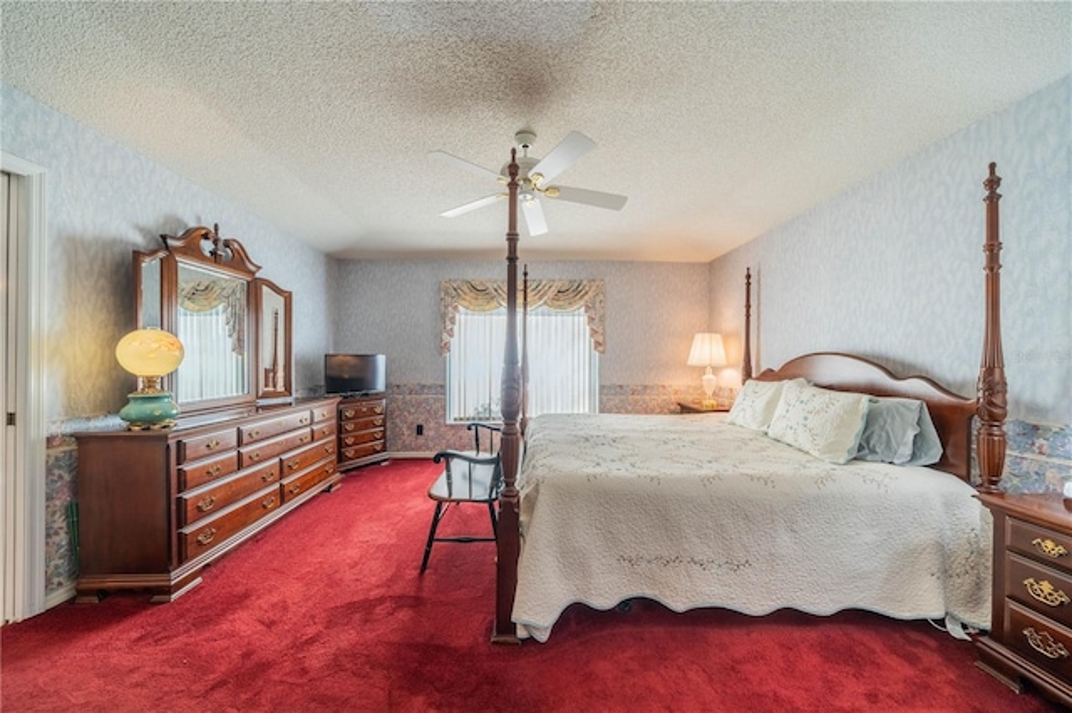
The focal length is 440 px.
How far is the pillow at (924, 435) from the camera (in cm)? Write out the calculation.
Opposite edges: (924, 402), (913, 466)
Real span ≈ 32.4 cm
Span in pixels = √((924 - 913)² + (466 - 402)²) = 65 px
Distance = focal length × real span / span in pixels = 440 × 32.4 / 65 = 219.3 cm
